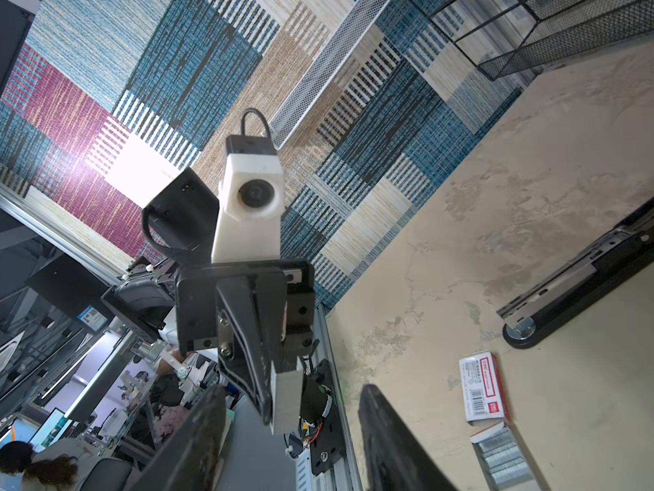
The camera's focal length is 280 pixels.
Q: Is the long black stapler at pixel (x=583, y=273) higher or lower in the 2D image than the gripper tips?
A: Higher
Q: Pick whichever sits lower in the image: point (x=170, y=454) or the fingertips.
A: Point (x=170, y=454)
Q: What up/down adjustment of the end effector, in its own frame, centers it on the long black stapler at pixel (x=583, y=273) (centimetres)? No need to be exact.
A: 6 down
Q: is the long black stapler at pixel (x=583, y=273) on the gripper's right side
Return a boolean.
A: True
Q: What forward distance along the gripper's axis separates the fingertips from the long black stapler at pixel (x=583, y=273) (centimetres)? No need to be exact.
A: 17
